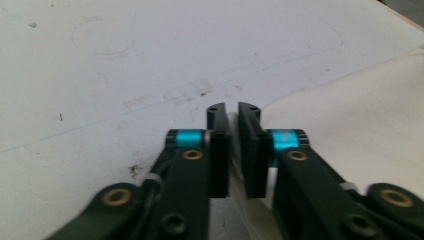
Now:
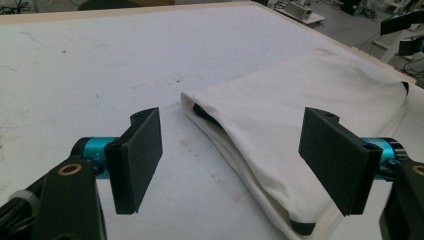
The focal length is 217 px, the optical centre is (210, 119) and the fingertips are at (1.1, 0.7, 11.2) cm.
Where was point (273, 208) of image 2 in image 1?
out of view
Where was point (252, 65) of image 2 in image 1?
[321, 70]
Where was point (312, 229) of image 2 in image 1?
out of view
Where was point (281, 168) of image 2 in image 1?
out of view
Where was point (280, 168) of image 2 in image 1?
out of view
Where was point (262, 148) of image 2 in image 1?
out of view
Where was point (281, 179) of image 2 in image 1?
out of view
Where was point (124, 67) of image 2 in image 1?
[121, 61]
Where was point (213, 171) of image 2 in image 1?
out of view
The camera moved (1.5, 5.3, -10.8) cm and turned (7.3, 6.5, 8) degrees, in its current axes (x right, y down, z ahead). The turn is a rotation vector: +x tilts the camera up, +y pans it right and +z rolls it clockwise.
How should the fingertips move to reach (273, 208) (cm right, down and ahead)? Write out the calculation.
Match in image 1: out of view, so can't triangulate
Estimated depth ≈ 17.3 cm
Right of the camera = (x - centre x) * depth / focal length = (273 - 210) * 17.3 / 217 = 5.0 cm
Down from the camera = (y - centre y) * depth / focal length = (208 - 119) * 17.3 / 217 = 7.1 cm
From the fingertips = (right, down, depth) - fingertips = (5.0, 7.1, 17.3) - (1.1, 0.7, 11.2) = (3.9, 6.4, 6.1) cm
Between the fingers? no
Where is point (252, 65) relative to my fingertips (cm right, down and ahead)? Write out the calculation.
Match in image 1: (321, 70)
Lens distortion: small
With the camera's turn undone = (321, 70) rotated by (-7.3, -6.5, -8) degrees = (284, 88)
Shift in x = 284 - 252 = 32 px
Pixels from centre = 284 - 210 = 74 px
Depth = (focal length * move right - pixels from centre * move ahead) / shift = (217 * 1.5 - 74 * (-10.8)) / 32 = (325.5 - (-799.2)) / 32 = 1124.7 / 32 = 35.1 cm
Right of the camera = (x - centre x) * depth / focal length = (252 - 210) * 35.1 / 217 = 6.8 cm
Down from the camera = (y - centre y) * depth / focal length = (65 - 119) * 35.1 / 217 = -8.7 cm
From the fingertips = (right, down, depth) - fingertips = (6.8, -8.7, 35.1) - (1.1, 0.7, 11.2) = (5.7, -9.4, 23.9) cm
Between the fingers? no
